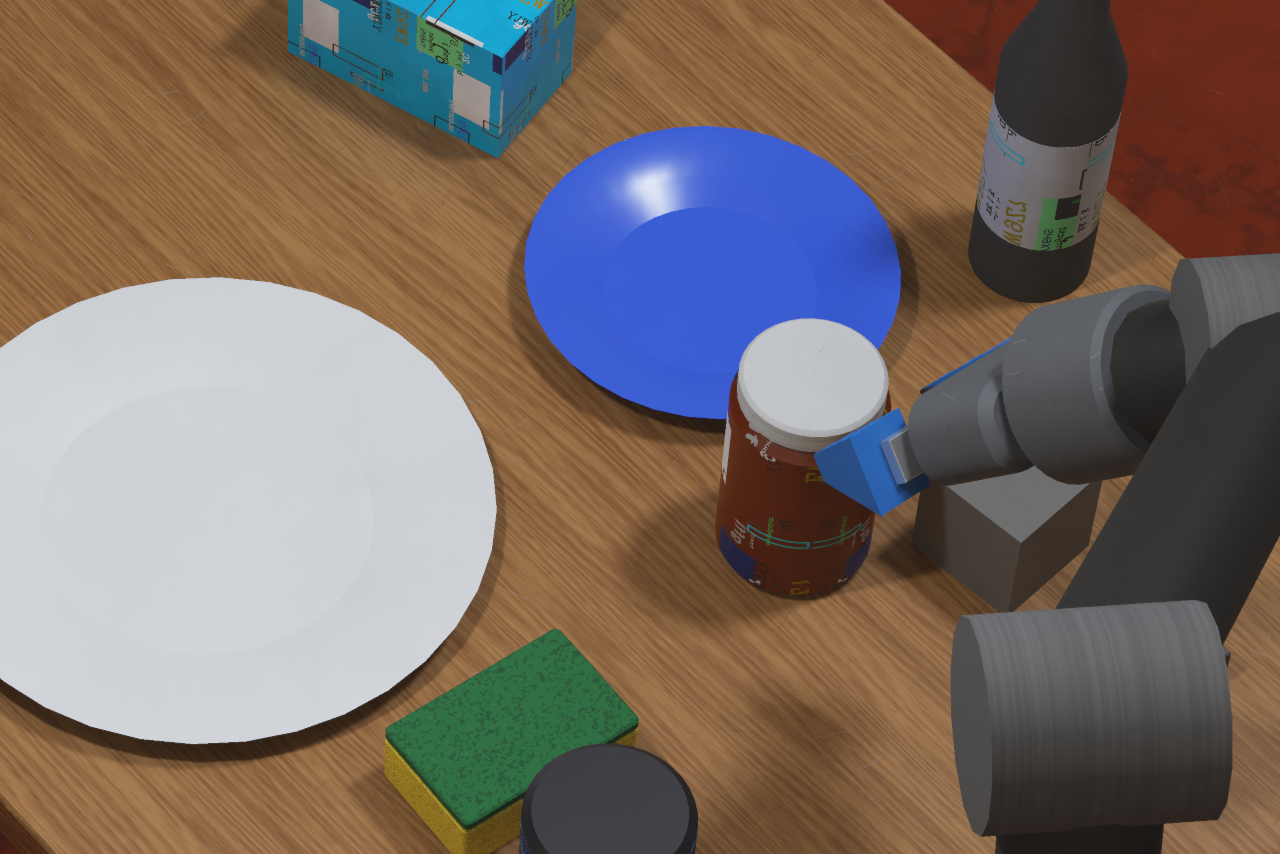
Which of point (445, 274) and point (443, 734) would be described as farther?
point (445, 274)

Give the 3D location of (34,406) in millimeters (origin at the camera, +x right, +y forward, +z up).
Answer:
(-282, 2286, 10)

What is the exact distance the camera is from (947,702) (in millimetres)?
2225

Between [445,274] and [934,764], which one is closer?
[934,764]

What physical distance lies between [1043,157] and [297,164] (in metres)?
0.373

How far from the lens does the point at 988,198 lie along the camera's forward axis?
2.332 meters

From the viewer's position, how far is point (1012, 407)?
196.0 cm

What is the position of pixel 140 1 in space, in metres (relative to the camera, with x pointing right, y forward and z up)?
(-0.250, 2.457, 0.213)

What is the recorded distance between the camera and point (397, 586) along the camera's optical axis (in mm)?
2235

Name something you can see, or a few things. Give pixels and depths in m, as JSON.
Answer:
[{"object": "block", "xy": [1005, 532], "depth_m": 2.213}, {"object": "sponge", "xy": [501, 740], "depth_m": 2.155}]

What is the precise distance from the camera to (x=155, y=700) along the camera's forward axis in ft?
7.178

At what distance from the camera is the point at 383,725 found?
7.221 feet

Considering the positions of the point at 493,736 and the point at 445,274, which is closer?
the point at 493,736

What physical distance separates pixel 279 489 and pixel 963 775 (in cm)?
66.1

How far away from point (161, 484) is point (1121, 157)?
4.421 feet

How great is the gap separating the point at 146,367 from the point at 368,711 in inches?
8.50

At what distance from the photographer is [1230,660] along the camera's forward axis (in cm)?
224.7

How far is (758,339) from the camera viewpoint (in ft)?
7.180
